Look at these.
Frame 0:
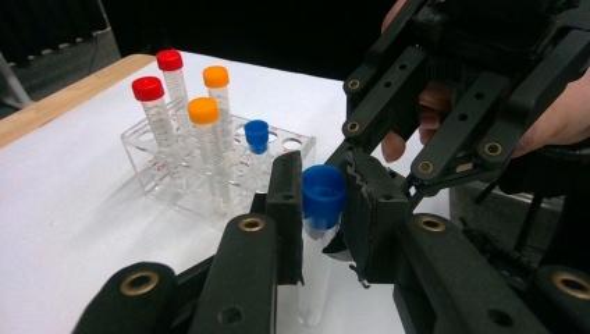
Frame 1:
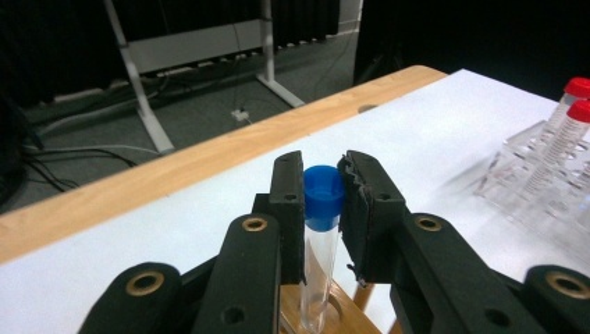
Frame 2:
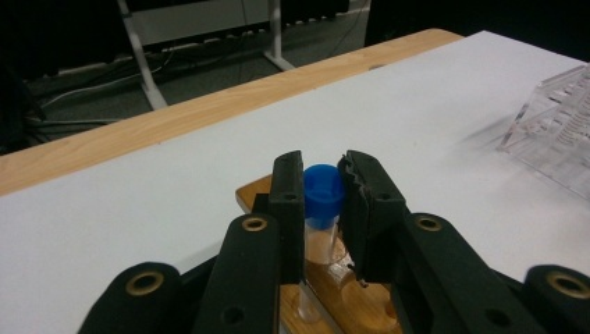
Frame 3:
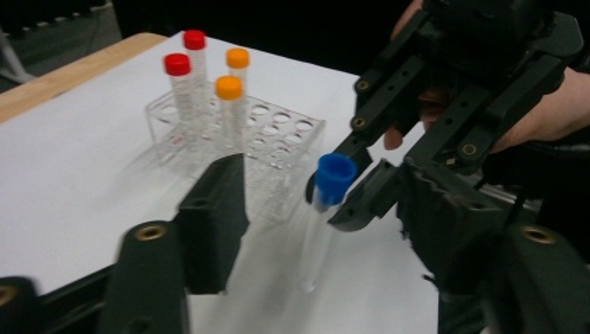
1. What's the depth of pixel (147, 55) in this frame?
~50.3 cm
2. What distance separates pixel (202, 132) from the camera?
~27.0 cm
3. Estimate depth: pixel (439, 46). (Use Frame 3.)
~14.8 cm
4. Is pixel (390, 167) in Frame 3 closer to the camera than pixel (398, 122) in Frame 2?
yes
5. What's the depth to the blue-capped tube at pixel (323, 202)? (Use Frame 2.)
~8.9 cm
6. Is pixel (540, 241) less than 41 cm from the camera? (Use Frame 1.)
yes
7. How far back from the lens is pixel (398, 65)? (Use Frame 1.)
~139.6 cm
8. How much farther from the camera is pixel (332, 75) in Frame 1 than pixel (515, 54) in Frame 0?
189.1 cm
